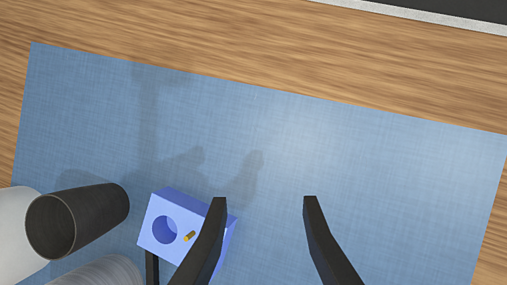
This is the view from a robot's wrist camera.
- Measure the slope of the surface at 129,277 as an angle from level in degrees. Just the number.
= 83
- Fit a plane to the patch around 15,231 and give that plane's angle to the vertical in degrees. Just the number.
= 3
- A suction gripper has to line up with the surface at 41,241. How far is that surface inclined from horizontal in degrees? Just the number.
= 89
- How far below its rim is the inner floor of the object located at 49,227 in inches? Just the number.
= 2
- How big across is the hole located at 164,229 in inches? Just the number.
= 1
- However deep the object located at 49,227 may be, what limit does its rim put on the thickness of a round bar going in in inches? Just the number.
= 2
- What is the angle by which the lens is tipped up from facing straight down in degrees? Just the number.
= 18
